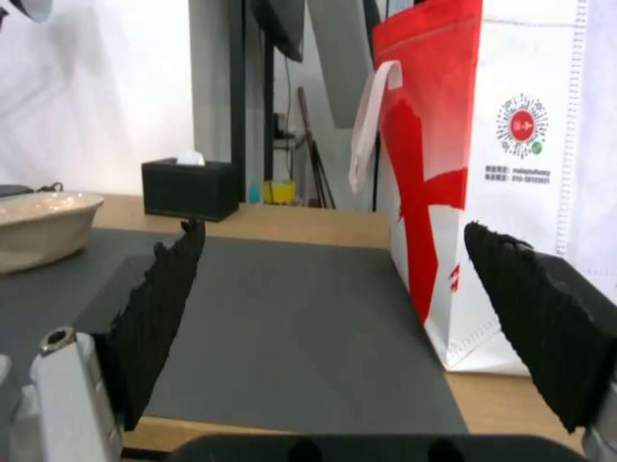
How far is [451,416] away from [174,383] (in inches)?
10.68

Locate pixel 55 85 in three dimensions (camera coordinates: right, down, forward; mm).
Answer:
(-739, -315, 901)

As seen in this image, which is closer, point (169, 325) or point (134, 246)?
point (169, 325)

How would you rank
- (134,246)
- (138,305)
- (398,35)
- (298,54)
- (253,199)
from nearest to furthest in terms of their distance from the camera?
(138,305)
(398,35)
(134,246)
(253,199)
(298,54)

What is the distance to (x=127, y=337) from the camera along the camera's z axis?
0.076m

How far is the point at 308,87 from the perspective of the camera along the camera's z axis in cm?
294.0

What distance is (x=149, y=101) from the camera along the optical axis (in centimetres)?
88.4

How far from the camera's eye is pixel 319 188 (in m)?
2.930

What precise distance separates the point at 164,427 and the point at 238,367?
0.269 ft

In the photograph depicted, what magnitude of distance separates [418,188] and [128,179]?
2.906 feet

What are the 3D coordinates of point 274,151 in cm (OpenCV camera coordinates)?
(-22.0, -36.2, 193.5)

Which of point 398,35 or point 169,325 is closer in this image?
point 169,325

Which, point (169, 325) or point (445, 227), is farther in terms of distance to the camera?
point (445, 227)

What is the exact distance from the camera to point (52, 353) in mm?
66

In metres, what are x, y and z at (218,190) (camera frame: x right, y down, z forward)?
(-0.211, -0.067, 0.716)

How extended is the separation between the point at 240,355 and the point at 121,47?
0.837 meters

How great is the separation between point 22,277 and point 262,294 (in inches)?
14.26

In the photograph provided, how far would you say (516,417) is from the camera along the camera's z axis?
30.1cm

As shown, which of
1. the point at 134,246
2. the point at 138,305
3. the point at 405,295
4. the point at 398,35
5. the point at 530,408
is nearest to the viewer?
the point at 138,305

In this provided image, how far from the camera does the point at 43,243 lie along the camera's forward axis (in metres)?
0.470

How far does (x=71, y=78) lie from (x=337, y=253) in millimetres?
871

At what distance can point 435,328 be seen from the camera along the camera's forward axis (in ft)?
1.144

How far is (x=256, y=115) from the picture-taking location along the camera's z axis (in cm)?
127.9
